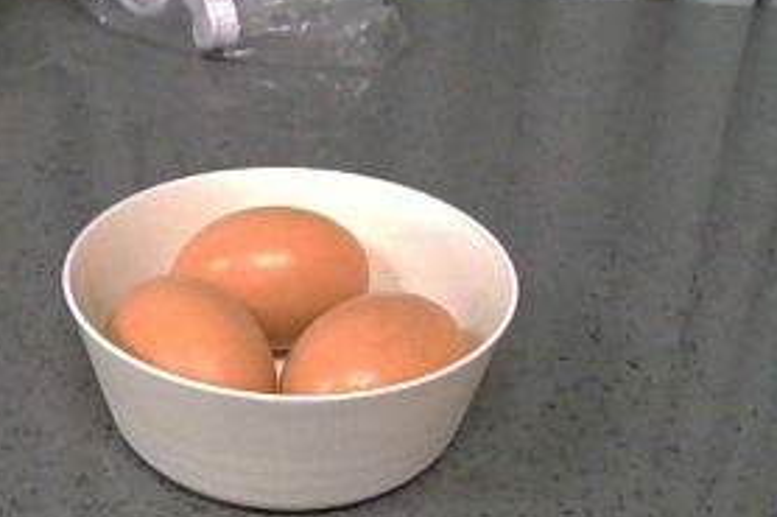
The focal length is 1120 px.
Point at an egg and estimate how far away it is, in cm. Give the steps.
Position in the image: (367, 342)
Endpoints: (289, 353), (458, 328)
Size in the image = √((458 − 289)² + (353 − 328)²) = 171 px
Physical size ≈ 4.2 cm
Distance = focal length × physical size / size in the image = 1120 × 4.2 / 171 = 27.5 cm
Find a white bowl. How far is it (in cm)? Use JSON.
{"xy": [292, 454], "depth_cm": 25.5}
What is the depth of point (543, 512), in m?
0.280
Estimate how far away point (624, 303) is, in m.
0.368
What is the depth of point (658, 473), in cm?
29.3
